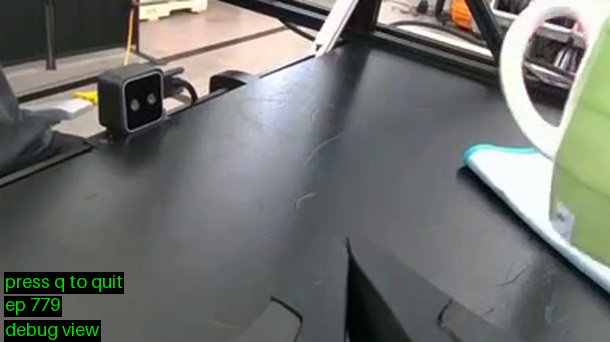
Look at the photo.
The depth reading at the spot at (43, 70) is ninety-six inches.
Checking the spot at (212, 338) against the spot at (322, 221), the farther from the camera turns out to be the spot at (322, 221).
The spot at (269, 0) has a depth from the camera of thirty-three inches.
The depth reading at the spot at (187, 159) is sixteen inches.
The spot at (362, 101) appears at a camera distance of twenty-two inches.
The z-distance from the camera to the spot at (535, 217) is fifteen inches.
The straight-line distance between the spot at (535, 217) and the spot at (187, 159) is eleven inches.
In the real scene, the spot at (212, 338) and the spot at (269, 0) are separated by twenty-seven inches, point to point.
